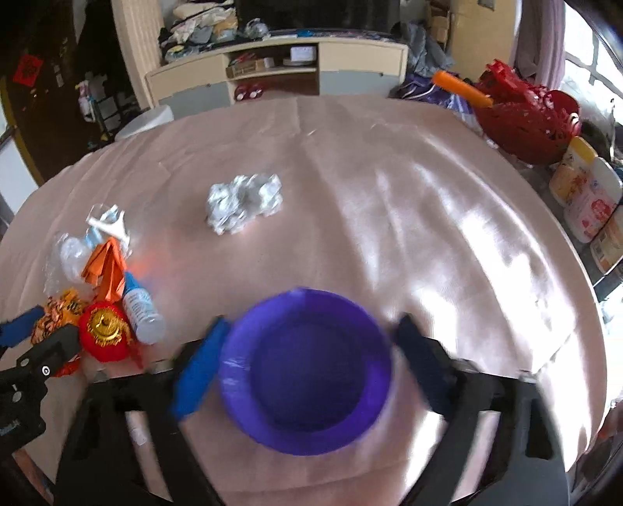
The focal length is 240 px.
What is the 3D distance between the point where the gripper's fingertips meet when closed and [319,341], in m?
0.02

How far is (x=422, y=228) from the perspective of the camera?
152 millimetres

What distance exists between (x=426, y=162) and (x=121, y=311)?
0.27 metres

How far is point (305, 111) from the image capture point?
0.28 metres

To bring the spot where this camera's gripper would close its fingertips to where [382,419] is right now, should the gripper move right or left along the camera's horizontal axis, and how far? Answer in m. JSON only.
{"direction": "right", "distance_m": 0.031}

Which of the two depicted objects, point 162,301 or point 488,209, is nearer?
point 162,301

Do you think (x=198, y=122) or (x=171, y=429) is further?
(x=198, y=122)

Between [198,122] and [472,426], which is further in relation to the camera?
[198,122]

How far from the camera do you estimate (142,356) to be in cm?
10.4

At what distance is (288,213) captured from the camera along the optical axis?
0.16 metres

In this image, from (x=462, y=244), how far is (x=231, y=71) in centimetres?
142.0

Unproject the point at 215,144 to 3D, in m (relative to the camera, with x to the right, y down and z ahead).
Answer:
(-0.108, -0.125, 0.235)

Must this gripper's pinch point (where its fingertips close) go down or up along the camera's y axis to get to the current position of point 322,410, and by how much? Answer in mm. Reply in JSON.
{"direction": "down", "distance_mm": 33}

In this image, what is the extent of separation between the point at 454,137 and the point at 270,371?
0.31 m

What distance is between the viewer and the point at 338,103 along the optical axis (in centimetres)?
29.3

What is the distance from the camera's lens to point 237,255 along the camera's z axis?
5.67 inches

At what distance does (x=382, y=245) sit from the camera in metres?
0.14

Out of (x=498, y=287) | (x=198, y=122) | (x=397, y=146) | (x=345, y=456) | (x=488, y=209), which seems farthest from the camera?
(x=198, y=122)

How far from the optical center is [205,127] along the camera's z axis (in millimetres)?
270

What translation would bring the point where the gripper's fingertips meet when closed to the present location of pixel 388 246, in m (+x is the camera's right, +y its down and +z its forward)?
(0.047, -0.043, 0.014)

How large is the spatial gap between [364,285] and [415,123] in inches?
9.86

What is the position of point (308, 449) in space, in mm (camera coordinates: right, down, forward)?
(-1, 80, 75)

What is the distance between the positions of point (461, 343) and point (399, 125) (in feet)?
0.83

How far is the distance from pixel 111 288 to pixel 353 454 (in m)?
0.15

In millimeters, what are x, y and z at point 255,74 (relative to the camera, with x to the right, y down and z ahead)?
(-309, -1001, 1023)

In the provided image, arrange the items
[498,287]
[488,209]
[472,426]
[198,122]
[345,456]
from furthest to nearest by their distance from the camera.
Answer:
[198,122] > [488,209] > [498,287] > [345,456] > [472,426]

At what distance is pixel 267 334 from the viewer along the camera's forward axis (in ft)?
0.35
